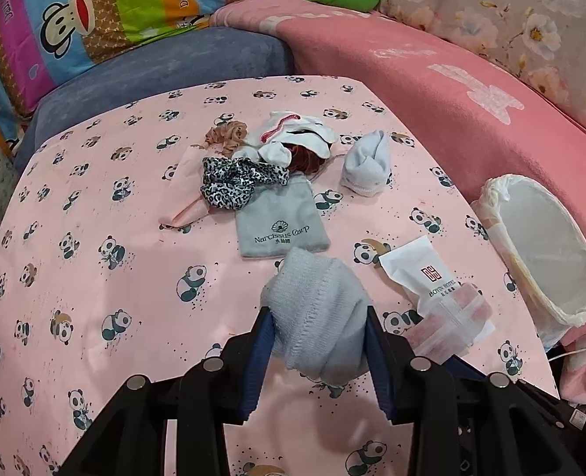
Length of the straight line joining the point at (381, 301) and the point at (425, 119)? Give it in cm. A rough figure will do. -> 40 centimeters
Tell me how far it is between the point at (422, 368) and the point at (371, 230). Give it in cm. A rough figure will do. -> 18 centimeters
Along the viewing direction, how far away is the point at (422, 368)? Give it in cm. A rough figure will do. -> 7 centimeters
